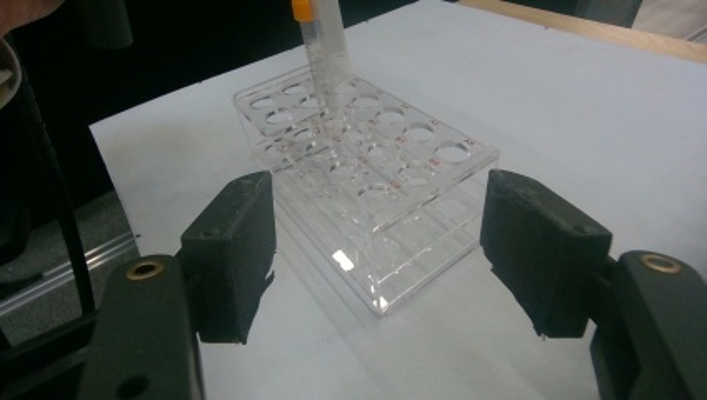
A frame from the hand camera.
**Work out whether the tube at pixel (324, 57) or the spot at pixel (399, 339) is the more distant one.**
The tube at pixel (324, 57)

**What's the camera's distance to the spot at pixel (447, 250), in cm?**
22.1 cm

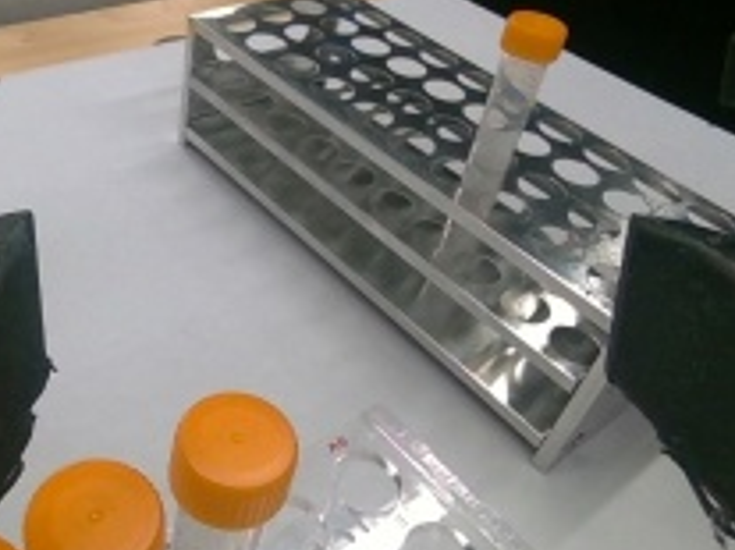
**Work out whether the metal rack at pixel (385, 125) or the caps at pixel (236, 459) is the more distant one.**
The metal rack

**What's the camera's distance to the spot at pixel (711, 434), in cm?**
9.0 cm

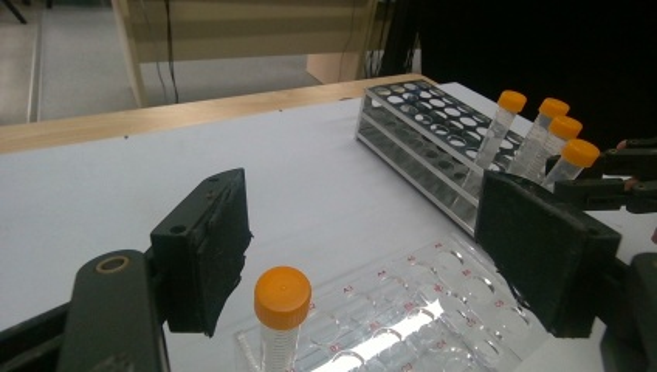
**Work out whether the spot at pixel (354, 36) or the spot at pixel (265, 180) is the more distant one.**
The spot at pixel (354, 36)

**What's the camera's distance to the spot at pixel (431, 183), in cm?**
35.9 cm

